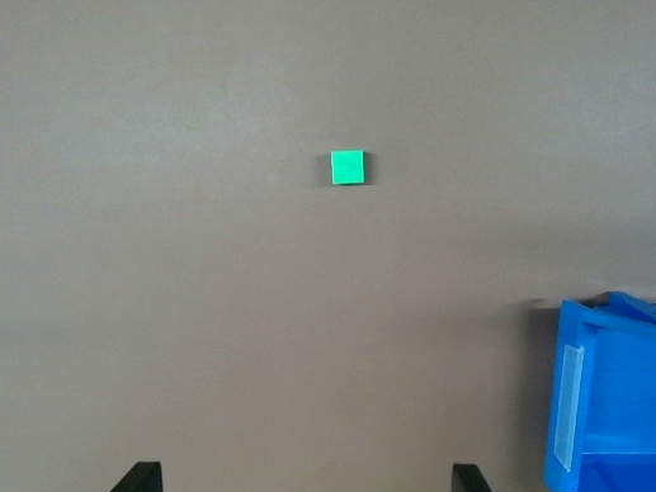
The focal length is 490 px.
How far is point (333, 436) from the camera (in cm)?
67.1
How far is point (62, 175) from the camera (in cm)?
60.6
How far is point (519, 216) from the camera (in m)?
0.577
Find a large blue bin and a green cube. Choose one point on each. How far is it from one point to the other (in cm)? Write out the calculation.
Large blue bin: pixel (638, 318), depth ≈ 51.7 cm
Green cube: pixel (345, 166), depth ≈ 54.9 cm
Difference in the image plane ≈ 35.4 cm
Depth difference = 54.9 - 51.7 = 3.2 cm
Total distance = sqrt(difference in the image plane^2 + depth difference^2) = sqrt(35.4^2 + 3.2^2) = 35.5 cm
